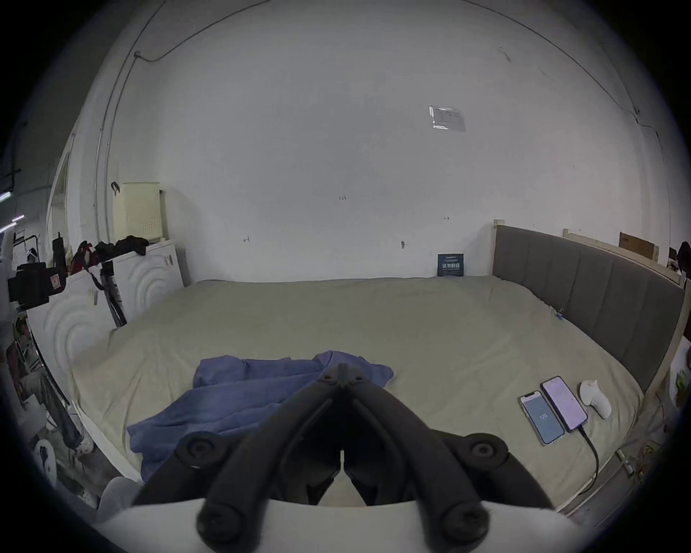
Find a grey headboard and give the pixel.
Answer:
(583, 295)

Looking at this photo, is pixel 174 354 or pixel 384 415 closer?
pixel 384 415

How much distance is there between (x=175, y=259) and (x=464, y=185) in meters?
2.010

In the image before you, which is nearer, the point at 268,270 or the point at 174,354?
the point at 174,354

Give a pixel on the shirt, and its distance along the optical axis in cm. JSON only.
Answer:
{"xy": [253, 392], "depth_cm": 36.7}

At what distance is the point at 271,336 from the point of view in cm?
62.3

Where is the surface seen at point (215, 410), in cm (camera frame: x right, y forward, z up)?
(-27.2, 31.2, -28.0)

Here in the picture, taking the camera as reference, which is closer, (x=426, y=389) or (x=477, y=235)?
(x=426, y=389)

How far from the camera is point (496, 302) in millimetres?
701

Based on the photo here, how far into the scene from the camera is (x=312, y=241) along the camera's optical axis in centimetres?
120.1

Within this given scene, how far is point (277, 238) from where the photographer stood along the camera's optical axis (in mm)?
1212

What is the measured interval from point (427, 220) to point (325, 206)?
599mm

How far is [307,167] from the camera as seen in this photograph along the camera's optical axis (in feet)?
3.514

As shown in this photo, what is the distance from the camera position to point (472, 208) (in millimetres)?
1055

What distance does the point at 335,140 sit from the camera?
1013 mm

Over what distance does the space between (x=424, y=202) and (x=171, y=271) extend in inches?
68.55

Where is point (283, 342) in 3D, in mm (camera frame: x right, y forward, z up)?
(-191, 592, -201)

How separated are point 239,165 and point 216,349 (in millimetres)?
1128

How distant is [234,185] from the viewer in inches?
44.45
